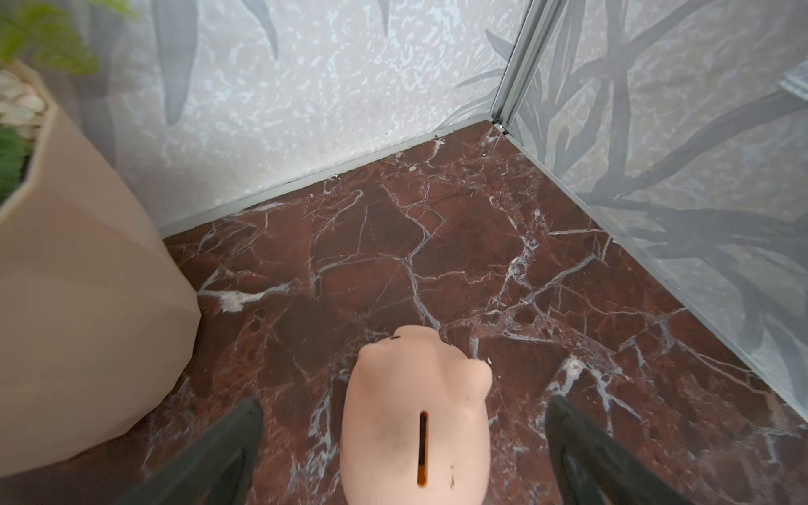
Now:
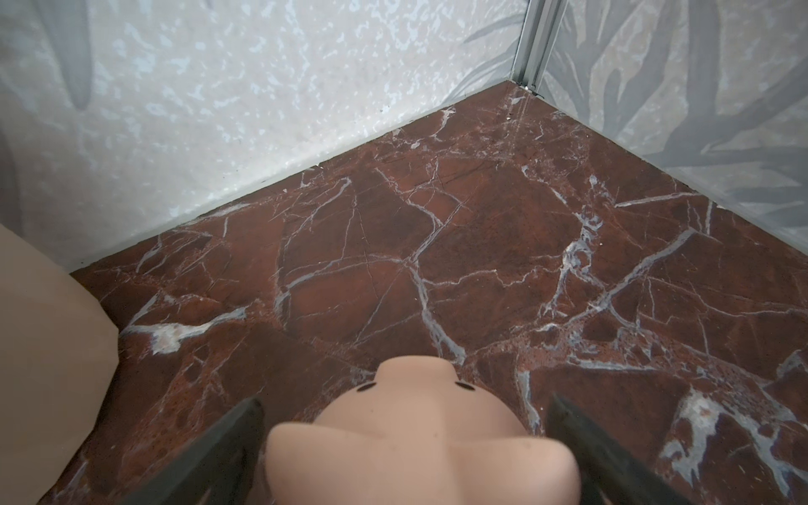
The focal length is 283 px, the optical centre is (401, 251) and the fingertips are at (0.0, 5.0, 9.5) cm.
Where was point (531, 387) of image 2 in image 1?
[479, 347]
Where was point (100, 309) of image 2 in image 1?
[182, 275]
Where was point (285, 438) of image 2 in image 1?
[367, 349]
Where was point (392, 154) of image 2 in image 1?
[394, 174]
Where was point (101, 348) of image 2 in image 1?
[194, 304]
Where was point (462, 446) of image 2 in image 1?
[445, 362]
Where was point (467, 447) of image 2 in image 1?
[447, 363]
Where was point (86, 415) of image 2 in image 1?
[189, 348]
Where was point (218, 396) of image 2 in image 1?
[275, 342]
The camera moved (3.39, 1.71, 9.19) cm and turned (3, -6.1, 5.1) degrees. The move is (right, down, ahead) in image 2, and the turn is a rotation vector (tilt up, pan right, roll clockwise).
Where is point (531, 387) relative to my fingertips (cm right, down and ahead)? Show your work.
In image 1: (479, 347)
Lens distortion: small
With the camera's turn undone = (479, 347) rotated by (-3, 6.1, -5.1) degrees = (524, 359)
Parallax in y = 359 - 387 = -28 px
Pixels from centre = 359 - 251 = 108 px
Depth = (focal length * move down - pixels from centre * move ahead) / parallax = (283 * 1.71 - 108 * 9.19) / (-28) = (483.93 - 992.52) / (-28) = -508.59 / (-28) = 18.2 cm
Right of the camera: about 8.4 cm
Down from the camera: about 8.2 cm
Offset = (right, down, depth) - fingertips = (8.4, 8.2, 18.2) - (0.0, 5.0, 9.5) = (8.4, 3.2, 8.7) cm
Between the fingers? no
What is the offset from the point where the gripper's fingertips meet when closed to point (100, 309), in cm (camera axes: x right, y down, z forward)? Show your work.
In image 1: (182, 275)
Lens distortion: small
With the camera's turn undone = (182, 275) rotated by (-3, 6.1, -5.1) degrees = (229, 305)
Parallax in x = 229 - 100 = 129 px
Pixels from centre = 229 - 401 = -172 px
Depth = (focal length * move right - pixels from centre * move ahead) / parallax = (283 * 3.39 - (-172) * 9.19) / 129 = (959.37 - (-1580.68)) / 129 = 2540.05 / 129 = 19.7 cm
Right of the camera: about -21.0 cm
Down from the camera: about 3.8 cm
Offset = (right, down, depth) - fingertips = (-21.0, 3.8, 19.7) - (0.0, 5.0, 9.5) = (-21.0, -1.2, 10.2) cm
Between the fingers? no
